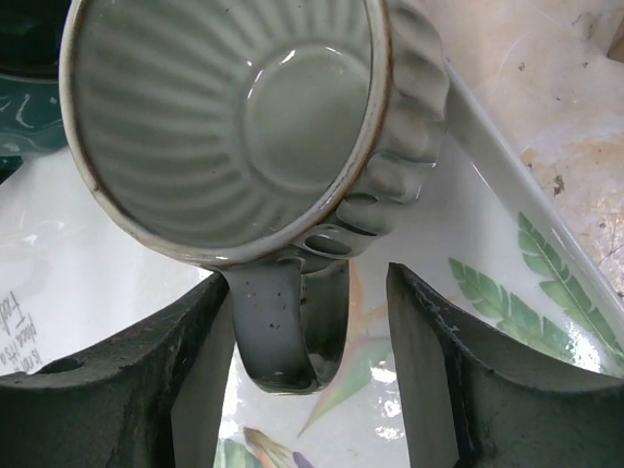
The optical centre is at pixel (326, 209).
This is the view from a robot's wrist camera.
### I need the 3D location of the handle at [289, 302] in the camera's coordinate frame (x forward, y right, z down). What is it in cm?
[11.0, -0.9, 2.1]

